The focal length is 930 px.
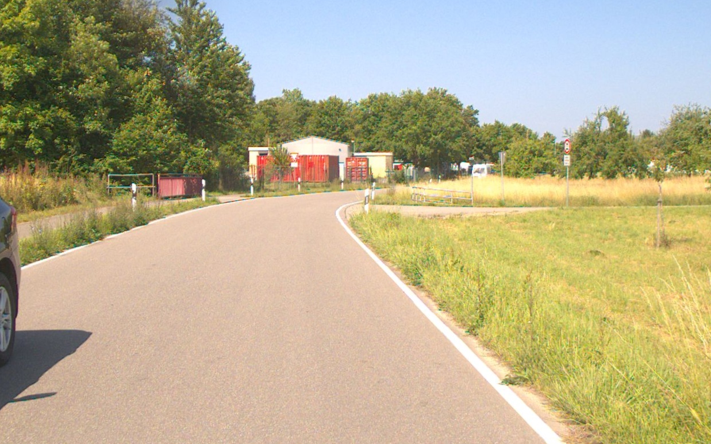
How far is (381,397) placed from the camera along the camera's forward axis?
6.43 m

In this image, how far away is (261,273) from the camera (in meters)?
14.0

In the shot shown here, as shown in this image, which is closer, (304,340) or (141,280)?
(304,340)

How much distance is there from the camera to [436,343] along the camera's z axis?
852 cm

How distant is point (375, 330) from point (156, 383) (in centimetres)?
284

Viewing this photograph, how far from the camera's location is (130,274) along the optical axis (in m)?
13.6

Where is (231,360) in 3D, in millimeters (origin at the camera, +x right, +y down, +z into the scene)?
(-997, 1066, 7513)

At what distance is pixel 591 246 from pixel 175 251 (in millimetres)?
12428

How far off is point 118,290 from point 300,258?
5.18 meters

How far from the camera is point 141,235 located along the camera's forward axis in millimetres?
22098

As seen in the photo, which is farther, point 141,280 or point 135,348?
point 141,280

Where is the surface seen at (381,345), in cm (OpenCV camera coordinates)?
(23, 105, 838)

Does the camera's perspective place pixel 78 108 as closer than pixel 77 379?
No

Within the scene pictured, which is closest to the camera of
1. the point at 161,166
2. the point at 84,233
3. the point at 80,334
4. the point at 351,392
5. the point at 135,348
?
the point at 351,392

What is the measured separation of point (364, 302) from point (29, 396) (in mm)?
5348

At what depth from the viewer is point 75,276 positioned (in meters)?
13.5

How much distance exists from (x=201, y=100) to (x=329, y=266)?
46.0 meters

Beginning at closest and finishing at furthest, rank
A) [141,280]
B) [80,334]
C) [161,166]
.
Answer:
[80,334], [141,280], [161,166]

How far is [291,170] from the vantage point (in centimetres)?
7746

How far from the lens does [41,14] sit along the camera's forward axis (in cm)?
4397

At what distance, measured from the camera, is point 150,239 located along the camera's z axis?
20.8m

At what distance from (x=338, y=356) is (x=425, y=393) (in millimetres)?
1374

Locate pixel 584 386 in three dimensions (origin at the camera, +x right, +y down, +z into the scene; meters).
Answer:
(1.47, 1.01, 6.11)
